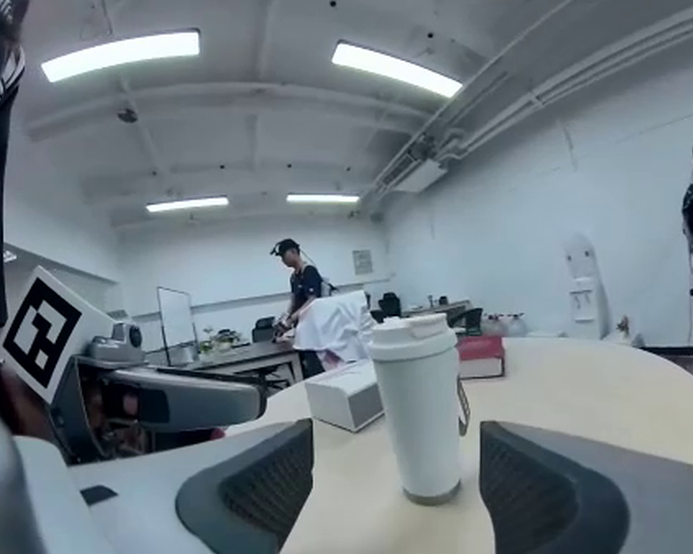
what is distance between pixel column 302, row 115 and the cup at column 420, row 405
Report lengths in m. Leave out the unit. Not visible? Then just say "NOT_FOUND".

3.60

